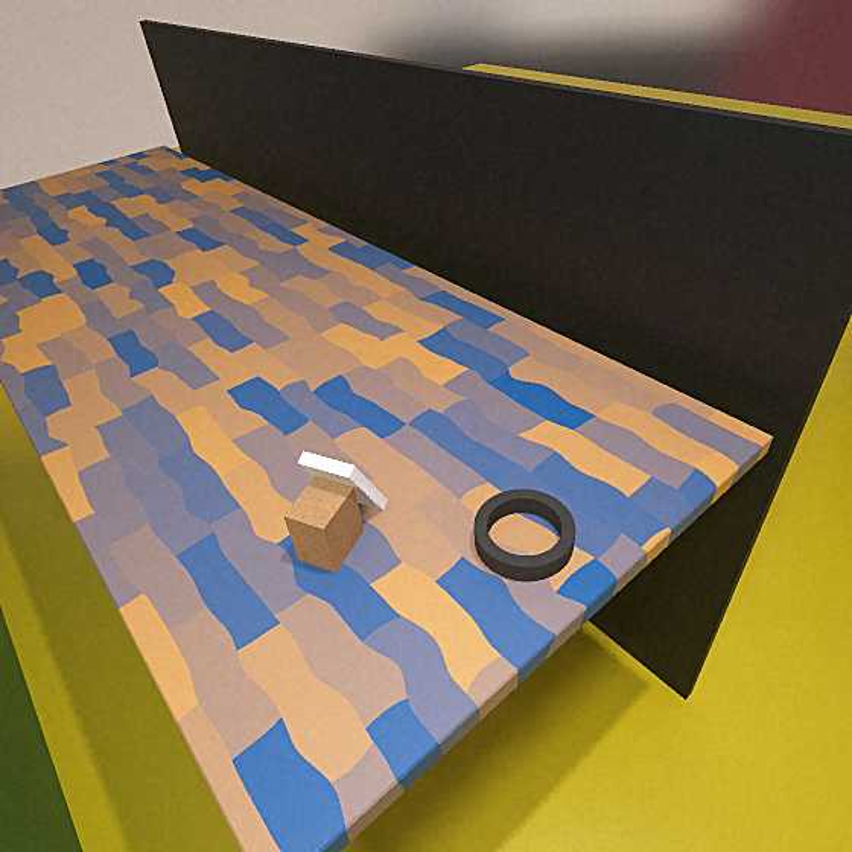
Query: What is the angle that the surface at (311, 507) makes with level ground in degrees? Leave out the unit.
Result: 0
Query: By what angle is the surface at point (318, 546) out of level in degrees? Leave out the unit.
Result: 90
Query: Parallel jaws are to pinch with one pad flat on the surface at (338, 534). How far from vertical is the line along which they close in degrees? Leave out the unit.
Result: 90
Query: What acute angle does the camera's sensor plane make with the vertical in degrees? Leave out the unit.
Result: 40
